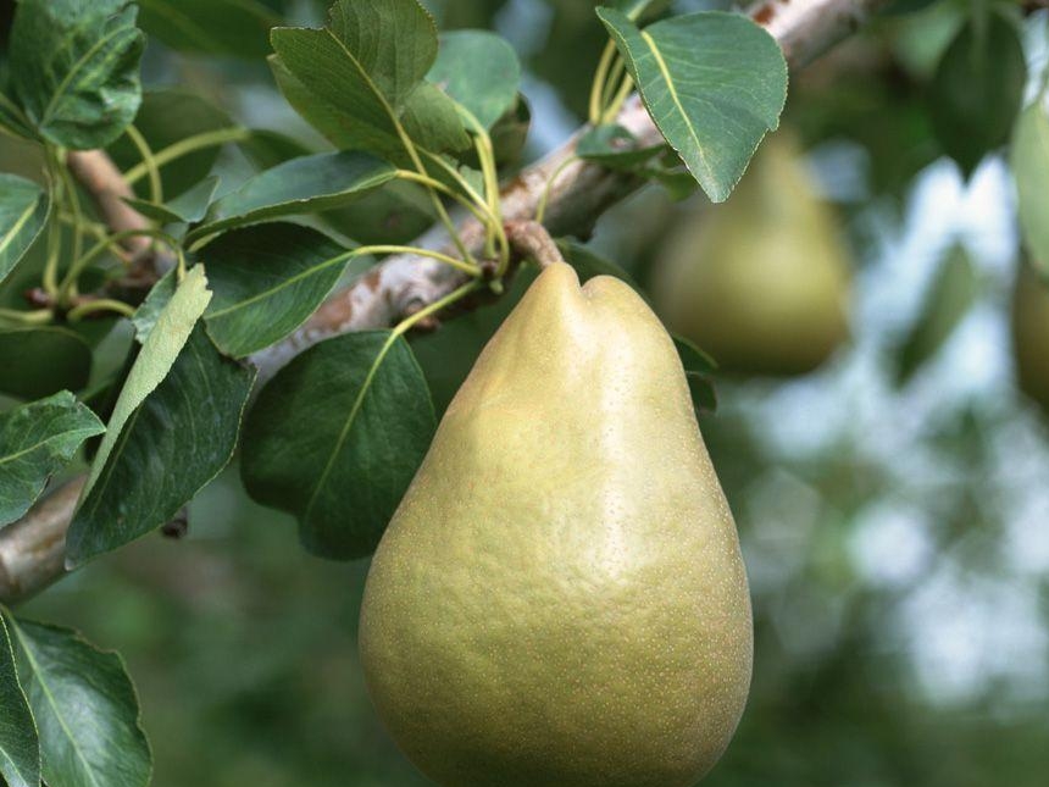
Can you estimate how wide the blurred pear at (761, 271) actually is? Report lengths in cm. About 6.8 cm.
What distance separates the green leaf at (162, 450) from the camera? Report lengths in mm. 430 mm, roughly.
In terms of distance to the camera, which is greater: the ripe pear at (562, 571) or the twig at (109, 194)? The twig.
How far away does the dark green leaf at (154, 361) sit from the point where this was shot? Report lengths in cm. Around 41.0 cm.
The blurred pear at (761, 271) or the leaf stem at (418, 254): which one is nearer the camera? The leaf stem is nearer.
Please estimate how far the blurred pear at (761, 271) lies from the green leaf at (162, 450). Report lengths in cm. Just about 40.1 cm.
